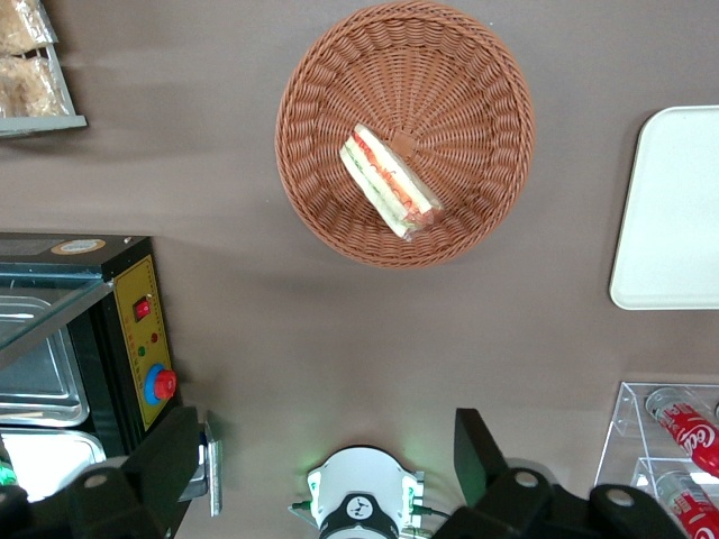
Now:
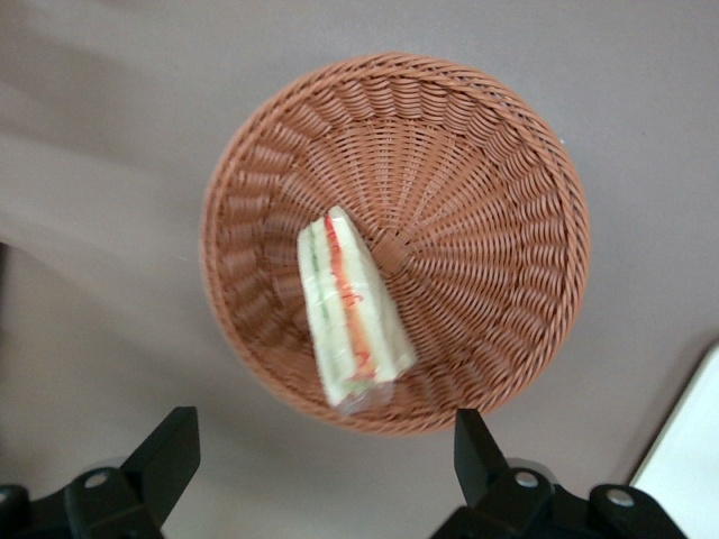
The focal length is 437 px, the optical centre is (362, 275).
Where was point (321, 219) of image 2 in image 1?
[351, 137]
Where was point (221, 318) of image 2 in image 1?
[311, 224]
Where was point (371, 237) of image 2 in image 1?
[386, 137]
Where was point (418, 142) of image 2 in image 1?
[395, 61]
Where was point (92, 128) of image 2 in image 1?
[180, 135]
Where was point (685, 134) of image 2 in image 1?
out of view
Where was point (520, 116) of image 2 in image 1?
[454, 19]
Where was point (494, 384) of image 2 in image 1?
[498, 203]
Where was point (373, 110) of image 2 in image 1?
[359, 51]
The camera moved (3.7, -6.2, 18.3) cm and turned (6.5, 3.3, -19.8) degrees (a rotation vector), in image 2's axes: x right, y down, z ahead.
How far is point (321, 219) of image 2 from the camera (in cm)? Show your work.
Match in image 1: (351, 137)
Lens distortion: small
With the camera's turn undone = (351, 137) rotated by (-6.5, -3.3, 19.8) degrees = (365, 189)
Disparity in x = 365 - 321 = 44 px
Pixels from centre = 365 - 362 = 3 px
Depth = (focal length * move right - pixels from centre * move ahead) / disparity = (437 * 3.7 - 3 * 18.3) / 44 = (1616.9 - 54.9) / 44 = 1562 / 44 = 35.5 cm
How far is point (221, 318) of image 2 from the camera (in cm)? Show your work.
Match in image 1: (311, 224)
Lens distortion: small
With the camera's turn undone = (311, 224) rotated by (-6.5, -3.3, 19.8) degrees = (298, 254)
Disparity in x = 298 - 221 = 77 px
Pixels from centre = 298 - 362 = -64 px
Depth = (focal length * move right - pixels from centre * move ahead) / disparity = (437 * 3.7 - (-64) * 18.3) / 77 = (1616.9 - (-1171.2)) / 77 = 2788.1 / 77 = 36.2 cm
